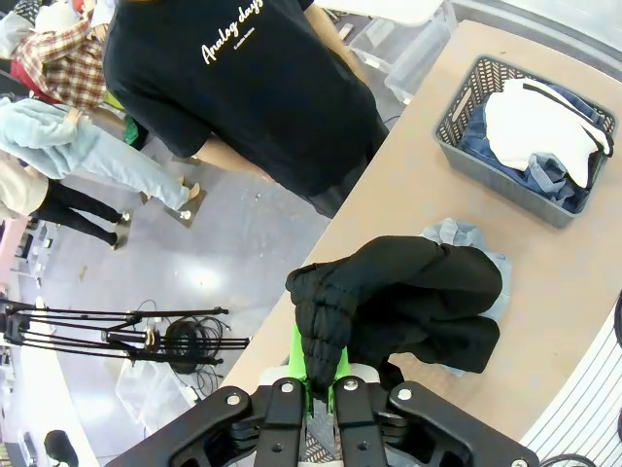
I want to know how far point <144, 302> is from the camera.
(A) 4.8 m
(B) 2.4 m
(B)
Distance of point <207, 330> from the lens?
(A) 6.4 m
(B) 1.1 m
(C) 3.6 m
(D) 2.0 m
(D)
Guess how far point <566, 25> is from the lens.
(A) 0.7 m
(B) 1.3 m
(B)
How far away does point <485, 364> sit from the point where this was shot?
(A) 0.9 m
(B) 0.5 m
(C) 0.2 m
(D) 0.3 m
(B)
Of point <126, 266> and point <23, 180>, which is a longer way from the camera?
(A) point <23, 180>
(B) point <126, 266>
(B)
Quick one: depth of point <78, 387>?
(A) 2.6 m
(B) 1.7 m
(A)
